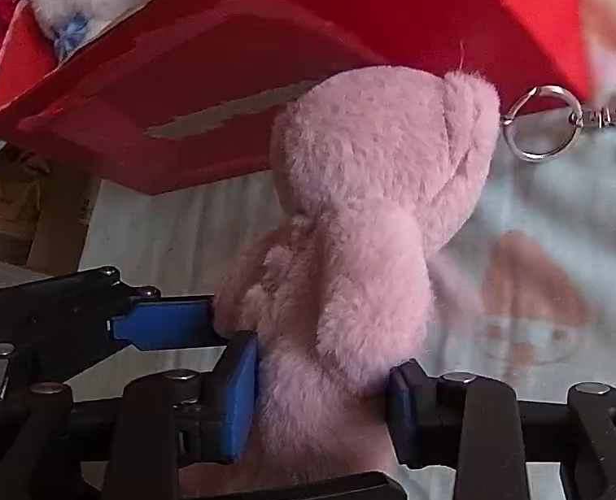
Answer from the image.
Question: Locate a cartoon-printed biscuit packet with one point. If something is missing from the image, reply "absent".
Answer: absent

Question: Tell me the distance between the camera and the spot at pixel x=89, y=45. In centimetres, please.
Answer: Approximately 20.6 centimetres.

Question: How much distance separates the camera from the spot at pixel x=425, y=445 in centimetres?
Answer: Approximately 9.9 centimetres.

